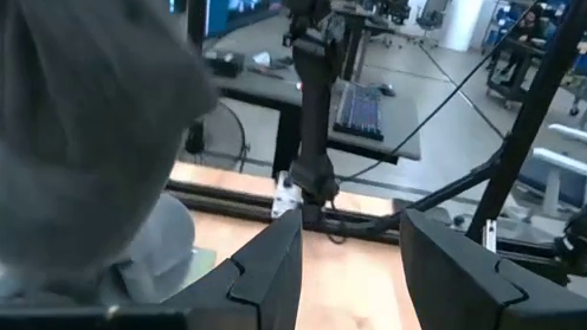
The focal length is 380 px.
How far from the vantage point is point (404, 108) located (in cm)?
145.1

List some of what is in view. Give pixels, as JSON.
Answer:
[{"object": "hanging grey hat", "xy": [63, 116]}]

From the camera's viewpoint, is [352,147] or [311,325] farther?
[352,147]

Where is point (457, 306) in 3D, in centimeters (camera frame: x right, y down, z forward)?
(3.2, 2.7, 7.2)

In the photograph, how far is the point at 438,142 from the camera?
11.744ft

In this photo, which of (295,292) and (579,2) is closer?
(295,292)

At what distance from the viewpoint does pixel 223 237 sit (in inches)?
30.48

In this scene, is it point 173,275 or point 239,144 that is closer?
point 173,275

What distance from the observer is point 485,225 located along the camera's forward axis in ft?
2.587

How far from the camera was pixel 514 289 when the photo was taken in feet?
0.200

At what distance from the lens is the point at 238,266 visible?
0.236 ft

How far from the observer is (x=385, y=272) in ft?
2.480

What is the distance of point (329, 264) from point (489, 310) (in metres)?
0.715

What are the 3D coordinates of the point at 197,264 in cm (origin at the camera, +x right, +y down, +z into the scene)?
(-12.2, 12.6, 49.7)

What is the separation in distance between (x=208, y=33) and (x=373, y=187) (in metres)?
1.860

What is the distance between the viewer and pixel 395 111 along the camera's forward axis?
1389 mm

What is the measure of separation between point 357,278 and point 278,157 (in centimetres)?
59.0

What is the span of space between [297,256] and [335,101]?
1287 millimetres
